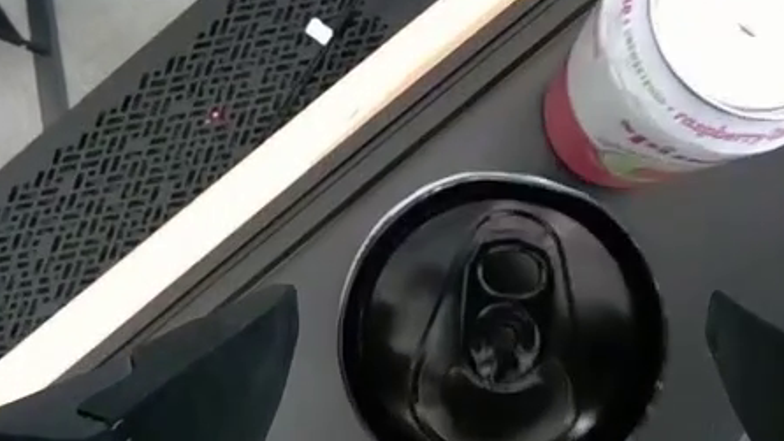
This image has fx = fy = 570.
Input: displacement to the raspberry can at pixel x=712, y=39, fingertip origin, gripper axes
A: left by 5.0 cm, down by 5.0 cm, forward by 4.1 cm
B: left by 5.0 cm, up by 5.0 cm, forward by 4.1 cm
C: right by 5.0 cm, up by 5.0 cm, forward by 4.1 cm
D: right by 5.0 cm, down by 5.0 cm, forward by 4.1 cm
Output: C
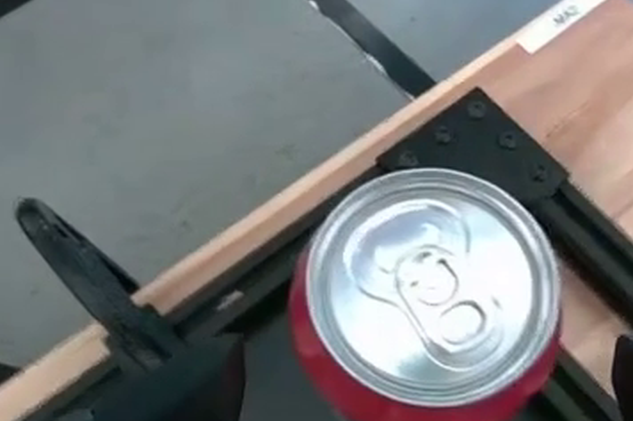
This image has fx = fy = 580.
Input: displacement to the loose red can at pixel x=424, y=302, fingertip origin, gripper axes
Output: Left by 0.0 cm, up by 0.7 cm, forward by 1.1 cm.
